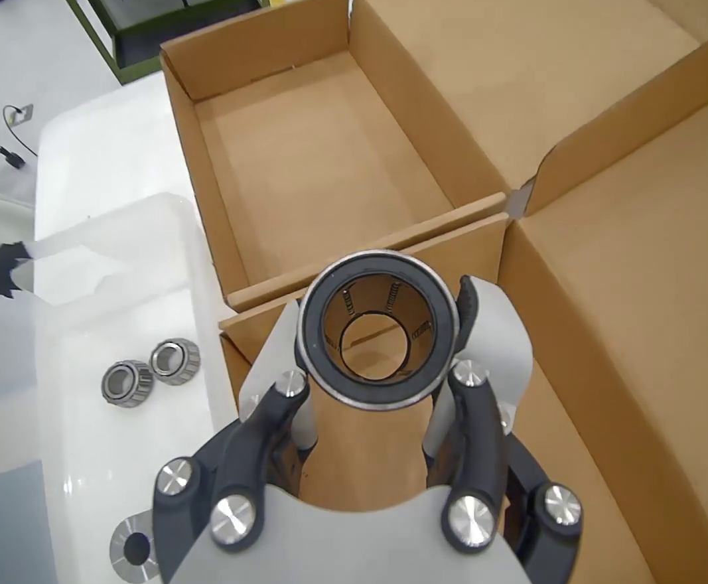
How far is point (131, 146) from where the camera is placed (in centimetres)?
37.8

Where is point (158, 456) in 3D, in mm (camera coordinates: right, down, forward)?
(-154, 129, 245)

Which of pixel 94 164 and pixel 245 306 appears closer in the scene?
pixel 245 306

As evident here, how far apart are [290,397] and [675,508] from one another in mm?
225

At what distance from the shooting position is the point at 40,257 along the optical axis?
0.21 meters

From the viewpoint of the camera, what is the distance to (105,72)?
1.48 m

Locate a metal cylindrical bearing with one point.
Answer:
(343, 362)

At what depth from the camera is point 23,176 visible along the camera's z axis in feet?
4.13

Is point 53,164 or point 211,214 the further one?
point 53,164

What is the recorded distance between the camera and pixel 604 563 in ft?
0.60

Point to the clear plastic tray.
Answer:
[119, 229]

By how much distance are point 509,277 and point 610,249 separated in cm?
7.0

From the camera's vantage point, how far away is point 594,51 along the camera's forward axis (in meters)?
0.24

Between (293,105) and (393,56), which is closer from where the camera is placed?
(393,56)

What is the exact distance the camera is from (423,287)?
0.342ft

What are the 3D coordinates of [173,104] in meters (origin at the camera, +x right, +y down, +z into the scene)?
(-0.167, -0.172, 0.295)

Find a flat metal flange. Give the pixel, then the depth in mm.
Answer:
(129,548), 178 mm

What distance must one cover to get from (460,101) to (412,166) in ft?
0.25

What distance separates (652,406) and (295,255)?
0.896ft

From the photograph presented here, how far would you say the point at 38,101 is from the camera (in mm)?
1453
